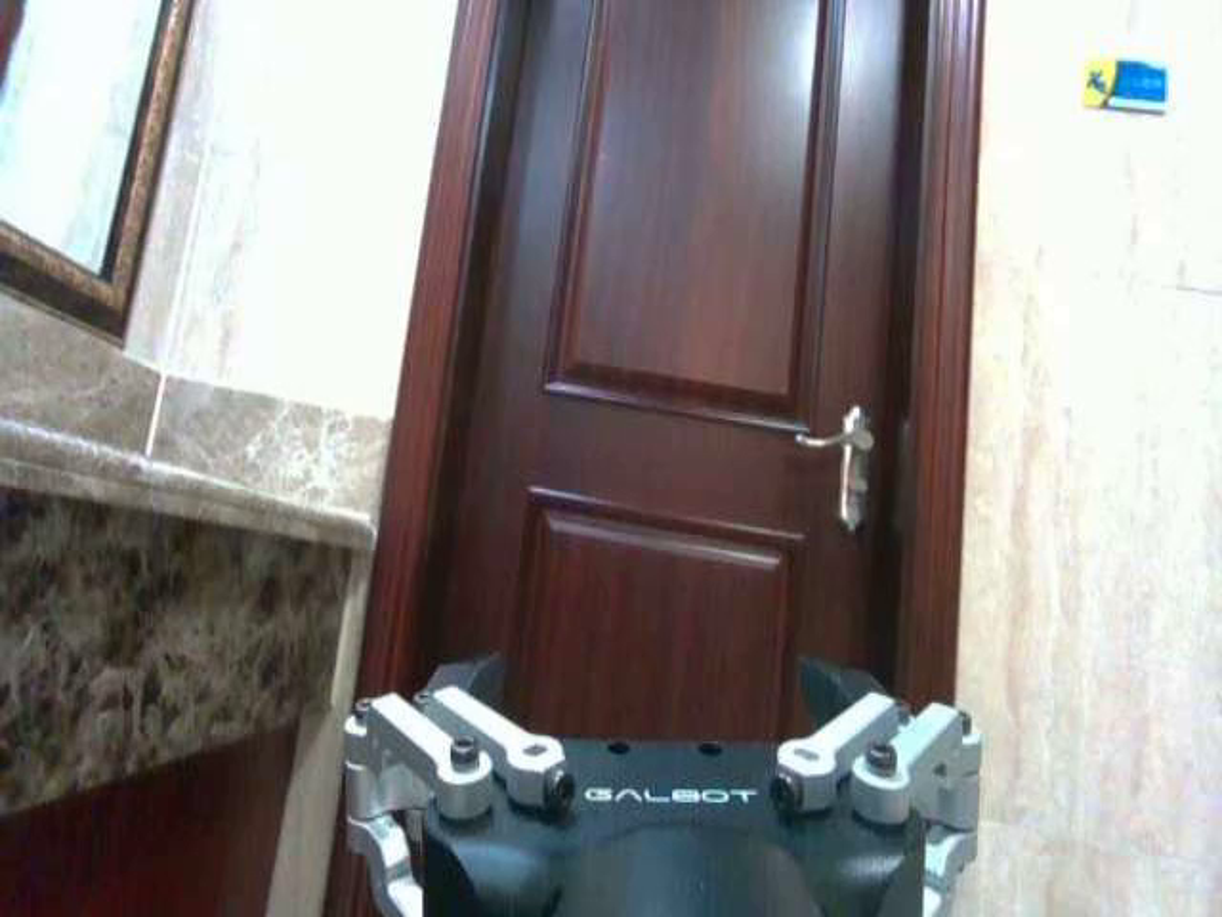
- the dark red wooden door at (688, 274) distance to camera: 102.5 cm
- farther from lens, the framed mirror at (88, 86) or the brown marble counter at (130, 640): The framed mirror
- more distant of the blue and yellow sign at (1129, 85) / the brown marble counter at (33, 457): The blue and yellow sign
